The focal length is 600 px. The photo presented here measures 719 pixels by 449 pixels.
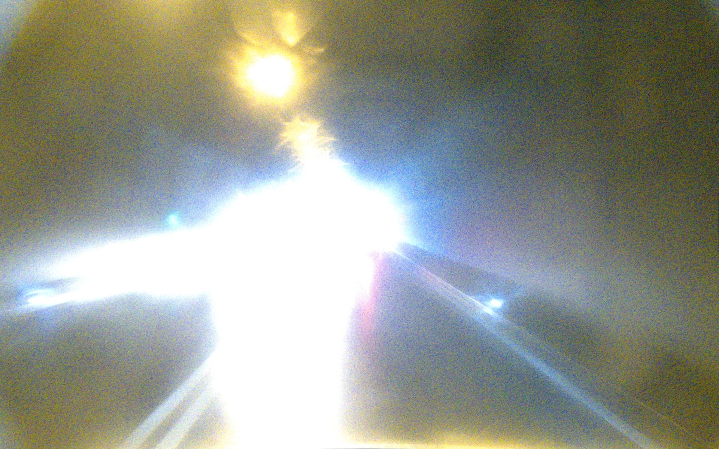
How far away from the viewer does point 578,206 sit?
10.1 m

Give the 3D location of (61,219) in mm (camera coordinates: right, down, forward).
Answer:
(-6881, -21, 13706)

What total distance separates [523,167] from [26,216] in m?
10.6

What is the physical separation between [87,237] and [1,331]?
7113 millimetres

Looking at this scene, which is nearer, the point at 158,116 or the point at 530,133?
the point at 530,133

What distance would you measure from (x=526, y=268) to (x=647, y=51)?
606 centimetres

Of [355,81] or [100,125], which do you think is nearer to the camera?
[100,125]

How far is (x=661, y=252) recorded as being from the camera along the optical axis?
7400mm

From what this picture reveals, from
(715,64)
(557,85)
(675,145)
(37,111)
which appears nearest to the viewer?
(715,64)

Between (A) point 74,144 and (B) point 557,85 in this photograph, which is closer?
(B) point 557,85

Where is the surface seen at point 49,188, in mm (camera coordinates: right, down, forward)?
(-6938, -685, 13307)

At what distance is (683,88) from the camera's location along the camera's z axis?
270 inches

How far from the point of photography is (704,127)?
6567mm

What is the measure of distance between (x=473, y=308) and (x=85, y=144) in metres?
10.5

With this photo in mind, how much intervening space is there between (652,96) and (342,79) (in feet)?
36.9

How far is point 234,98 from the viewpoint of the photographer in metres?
18.0

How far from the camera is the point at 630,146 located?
327 inches

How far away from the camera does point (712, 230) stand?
21.1 ft

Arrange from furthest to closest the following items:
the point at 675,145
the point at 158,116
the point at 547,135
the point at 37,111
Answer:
the point at 158,116 → the point at 37,111 → the point at 547,135 → the point at 675,145

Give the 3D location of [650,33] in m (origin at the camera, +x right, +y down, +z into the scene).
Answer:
(3.43, -2.15, 7.27)

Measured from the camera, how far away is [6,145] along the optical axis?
38.5ft

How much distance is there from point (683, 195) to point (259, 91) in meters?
13.0

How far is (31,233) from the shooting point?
12593 mm
